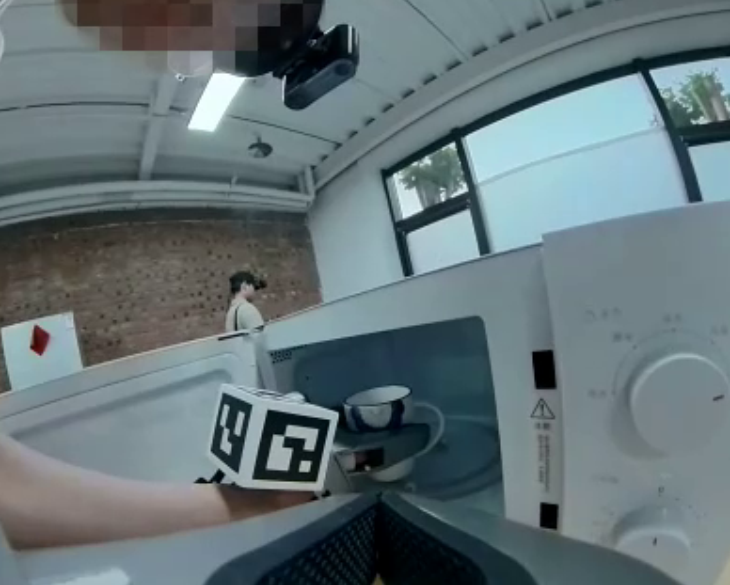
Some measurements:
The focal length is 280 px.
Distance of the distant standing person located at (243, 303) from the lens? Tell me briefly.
The distant standing person located at (243, 303) sits about 2.04 m away.

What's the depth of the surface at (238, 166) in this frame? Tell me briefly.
It's 3.00 m away.

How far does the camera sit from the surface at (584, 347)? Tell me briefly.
I'd estimate 0.11 m.

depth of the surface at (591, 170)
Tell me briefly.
Roughly 1.81 m.

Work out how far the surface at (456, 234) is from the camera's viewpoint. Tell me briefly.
2.69 m or so.

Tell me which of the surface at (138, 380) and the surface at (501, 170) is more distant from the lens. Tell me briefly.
Probably the surface at (501, 170).

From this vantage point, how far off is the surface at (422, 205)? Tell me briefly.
Somewhere near 2.92 m.

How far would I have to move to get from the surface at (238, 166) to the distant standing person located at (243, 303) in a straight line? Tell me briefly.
They're about 1.82 m apart.

